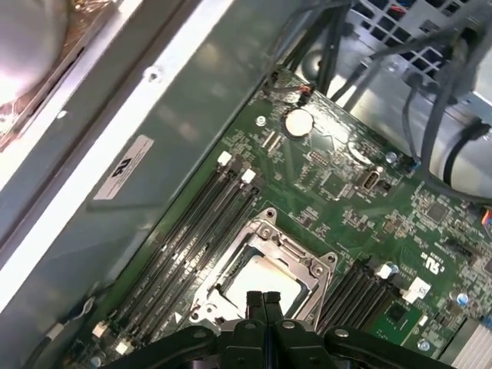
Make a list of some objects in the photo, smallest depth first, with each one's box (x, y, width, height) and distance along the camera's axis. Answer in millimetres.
- black cable: [421, 39, 71, 166], 157 mm
- white connector: [92, 321, 16, 17], 206 mm
- white connector: [115, 339, 18, 16], 206 mm
- white connector: [241, 169, 15, 15], 209 mm
- white connector: [217, 151, 15, 15], 210 mm
- black memory slot: [119, 168, 105, 143], 224 mm
- black memory slot: [125, 175, 109, 153], 224 mm
- black memory slot: [131, 184, 109, 151], 224 mm
- green motherboard: [88, 91, 404, 267], 226 mm
- black cable: [264, 0, 88, 93], 228 mm
- black cable: [443, 118, 47, 68], 233 mm
- black cable: [317, 5, 34, 90], 236 mm
- black cable: [402, 73, 22, 91], 240 mm
- black cable: [282, 10, 50, 62], 243 mm

